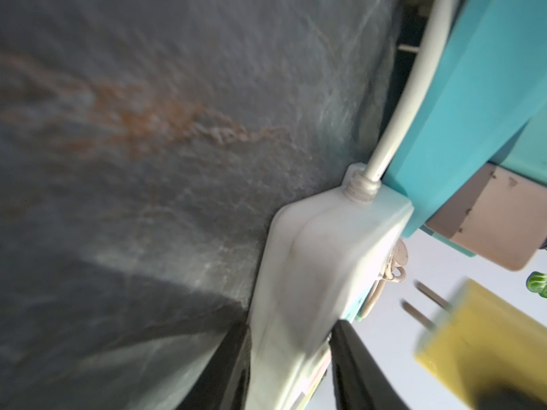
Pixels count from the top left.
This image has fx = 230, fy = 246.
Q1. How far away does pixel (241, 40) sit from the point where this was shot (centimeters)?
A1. approximately 4.2 centimeters

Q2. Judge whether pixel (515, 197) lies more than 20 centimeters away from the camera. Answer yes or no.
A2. no

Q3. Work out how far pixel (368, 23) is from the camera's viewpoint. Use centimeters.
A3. approximately 6.5 centimeters

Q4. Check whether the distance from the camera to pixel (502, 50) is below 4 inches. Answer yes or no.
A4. yes

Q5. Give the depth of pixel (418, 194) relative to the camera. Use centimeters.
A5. approximately 10.9 centimeters

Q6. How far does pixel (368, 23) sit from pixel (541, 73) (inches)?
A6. approximately 1.9 inches

